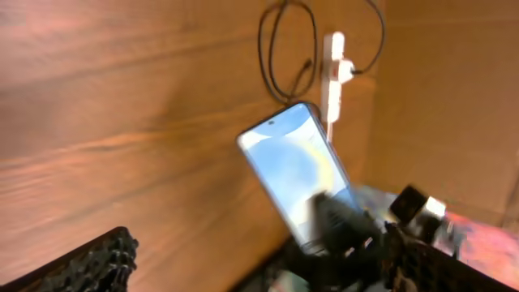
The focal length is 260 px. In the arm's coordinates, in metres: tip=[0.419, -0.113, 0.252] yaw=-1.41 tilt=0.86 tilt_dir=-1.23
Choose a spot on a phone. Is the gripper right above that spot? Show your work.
Phone: at (287, 149)
Spot straight below the gripper: (61, 125)
Offset right in the picture ≈ 0.141 m
Offset up in the picture ≈ -0.021 m
Picture right, in the arm's axes = (cos(yaw), sin(yaw)) = (cos(-1.41), sin(-1.41)) = (0.160, -0.987)
Picture up, in the arm's axes = (-sin(yaw), cos(yaw)) = (0.987, 0.160)
Move = offset right × picture right + offset up × picture up = 0.141 × (0.160, -0.987) + (-0.021) × (0.987, 0.160) = (0.002, -0.143) m
Goal = tip + move = (0.419, -0.113) + (0.002, -0.143) = (0.421, -0.256) m
Distance to move = √(0.002² + (-0.143)²) = 0.143 m
Lined up (within 0.02 m)? 0.143 ≥ 0.02, so no
